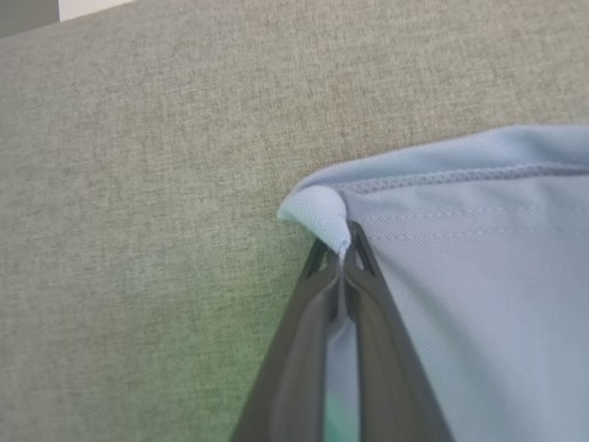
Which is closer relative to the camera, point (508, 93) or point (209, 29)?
point (508, 93)

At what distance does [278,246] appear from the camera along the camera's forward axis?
0.338ft

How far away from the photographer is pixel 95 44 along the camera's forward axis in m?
0.123

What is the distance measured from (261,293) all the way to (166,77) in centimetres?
8.8

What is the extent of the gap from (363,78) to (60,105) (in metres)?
0.117

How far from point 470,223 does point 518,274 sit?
0.024 m

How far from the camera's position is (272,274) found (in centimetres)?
10.2

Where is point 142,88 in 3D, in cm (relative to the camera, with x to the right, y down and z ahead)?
(-5.8, -5.1, 11.8)

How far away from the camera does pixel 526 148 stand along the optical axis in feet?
0.308

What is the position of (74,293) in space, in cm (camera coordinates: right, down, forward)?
(-7.5, 2.5, 11.0)

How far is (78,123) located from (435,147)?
13.3 centimetres

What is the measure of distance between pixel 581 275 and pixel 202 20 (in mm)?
171

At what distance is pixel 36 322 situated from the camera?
0.372 ft

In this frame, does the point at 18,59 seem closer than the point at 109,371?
No

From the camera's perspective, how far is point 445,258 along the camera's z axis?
9.9 centimetres

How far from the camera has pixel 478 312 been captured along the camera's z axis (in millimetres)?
95

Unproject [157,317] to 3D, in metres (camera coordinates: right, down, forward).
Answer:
(-0.045, 0.032, 0.104)

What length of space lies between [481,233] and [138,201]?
12.3cm

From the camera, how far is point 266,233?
0.105m

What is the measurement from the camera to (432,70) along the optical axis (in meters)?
0.100
